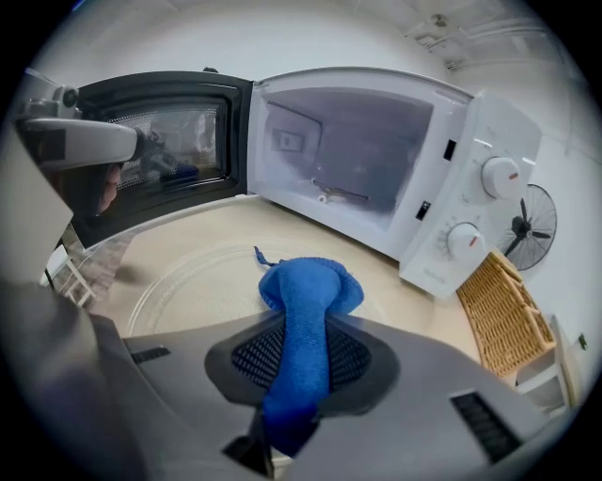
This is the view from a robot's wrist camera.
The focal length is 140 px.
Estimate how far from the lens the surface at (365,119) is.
About 30.1 centimetres.
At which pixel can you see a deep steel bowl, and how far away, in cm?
Not found.
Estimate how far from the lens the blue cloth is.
About 9.9 centimetres.
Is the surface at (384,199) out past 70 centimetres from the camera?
No.
